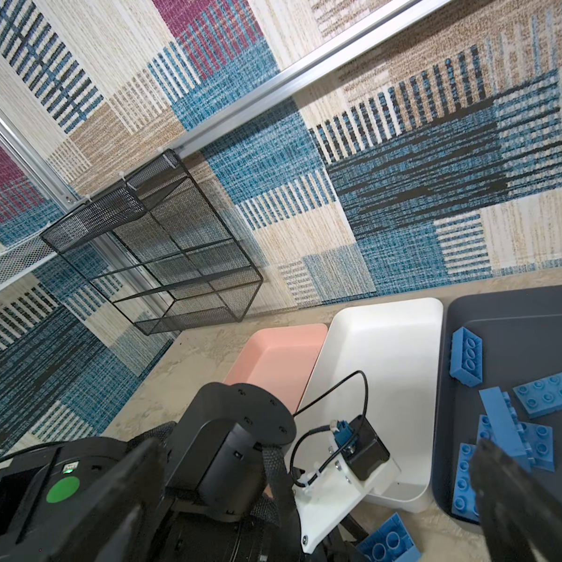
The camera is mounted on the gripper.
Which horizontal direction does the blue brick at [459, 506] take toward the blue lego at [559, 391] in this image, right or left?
right
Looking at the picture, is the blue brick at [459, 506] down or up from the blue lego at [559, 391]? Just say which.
down
